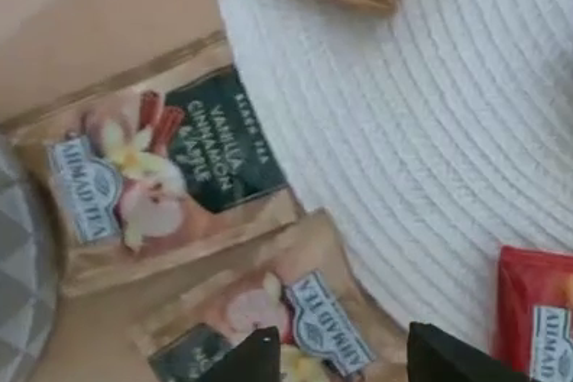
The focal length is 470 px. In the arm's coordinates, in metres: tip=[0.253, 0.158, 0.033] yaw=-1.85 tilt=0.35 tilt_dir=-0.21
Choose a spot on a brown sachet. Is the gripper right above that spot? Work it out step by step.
Brown sachet: pixel (319, 363)
Where the gripper would land: (333, 320)
Offset right in the picture ~ -0.004 m
Offset up in the picture ~ -0.014 m
Picture right, in the arm's axes = (cos(yaw), sin(yaw)) = (cos(-1.85), sin(-1.85)) = (-0.276, -0.961)
Picture up, in the arm's axes = (-sin(yaw), cos(yaw)) = (0.961, -0.276)
Move = offset right * picture right + offset up * picture up = -0.004 * (-0.276, -0.961) + (-0.014) * (0.961, -0.276) = (-0.012, 0.008) m
New position = tip + move = (0.253, 0.158) + (-0.012, 0.008) = (0.241, 0.166) m
Length of the move = sqrt((-0.012)**2 + 0.008**2) = 0.014 m
Lined up (within 0.02 m)? 0.014 < 0.02, so yes
